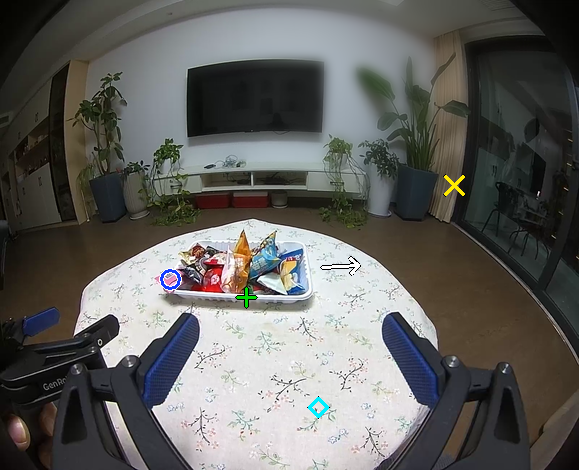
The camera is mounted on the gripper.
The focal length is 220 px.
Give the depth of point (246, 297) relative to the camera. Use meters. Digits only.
0.36
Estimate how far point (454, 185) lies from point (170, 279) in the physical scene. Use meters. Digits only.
3.11
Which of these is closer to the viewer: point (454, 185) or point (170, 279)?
point (170, 279)
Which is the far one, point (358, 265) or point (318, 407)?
point (358, 265)
